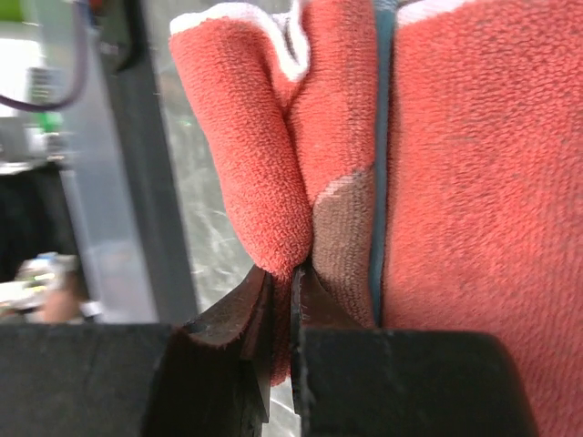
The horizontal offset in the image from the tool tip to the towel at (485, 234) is 0.053 m right.
